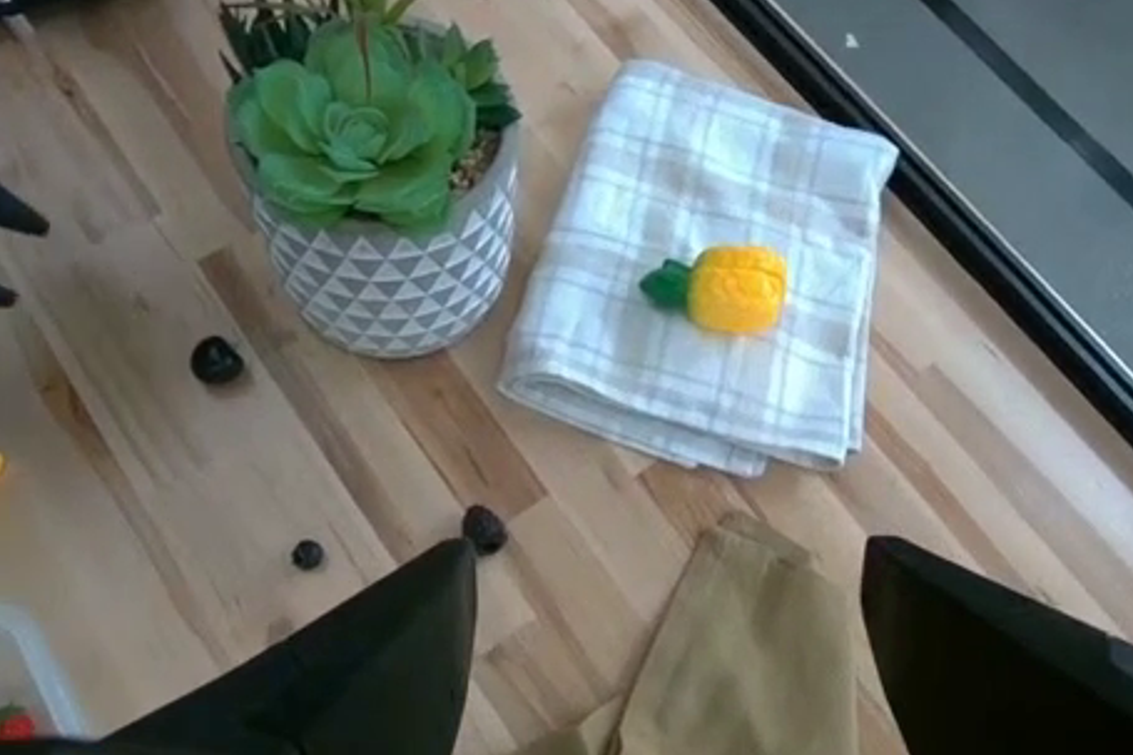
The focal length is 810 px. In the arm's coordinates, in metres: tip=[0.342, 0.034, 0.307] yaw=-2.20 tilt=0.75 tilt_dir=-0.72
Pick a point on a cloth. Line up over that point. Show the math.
Cloth: pixel (713, 168)
Where the gripper would land: (566, 707)
Error right in the picture ≈ 0.083 m
Error up in the picture ≈ 0.323 m
Picture right, in the arm's axes = (cos(yaw), sin(yaw)) = (cos(-2.20), sin(-2.20)) = (-0.589, -0.808)
Picture up, in the arm's axes = (-sin(yaw), cos(yaw)) = (0.808, -0.589)
Move = error right × picture right + error up × picture up = 0.083 × (-0.589, -0.808) + 0.323 × (0.808, -0.589) = (0.212, -0.257) m
New position = tip + move = (0.342, 0.034) + (0.212, -0.257) = (0.554, -0.223) m
Length of the move = √(0.212² + (-0.257)²) = 0.333 m
Lined up before moving (within 0.02 m)? 0.333 ≥ 0.02, so no
